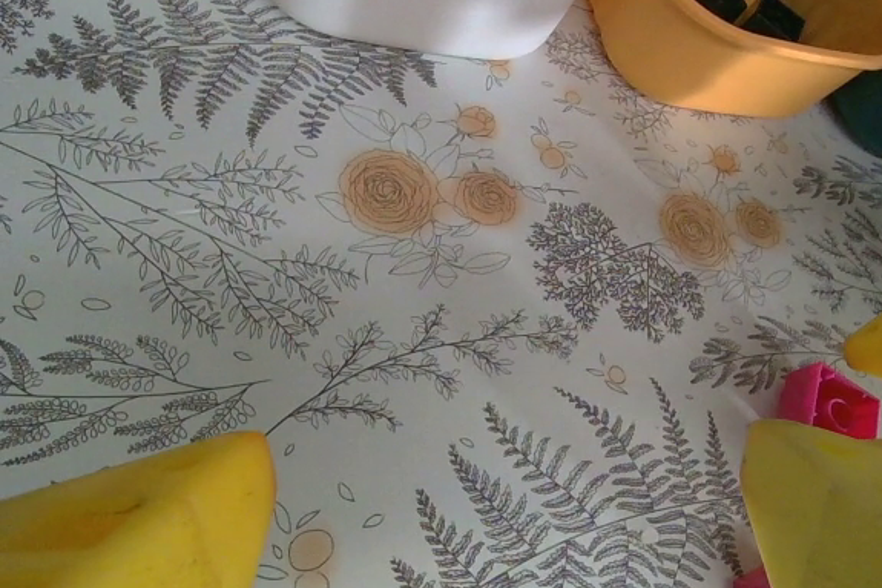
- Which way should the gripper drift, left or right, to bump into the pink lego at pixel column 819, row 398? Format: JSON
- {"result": "right"}
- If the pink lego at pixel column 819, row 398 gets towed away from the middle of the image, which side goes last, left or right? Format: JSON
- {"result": "left"}
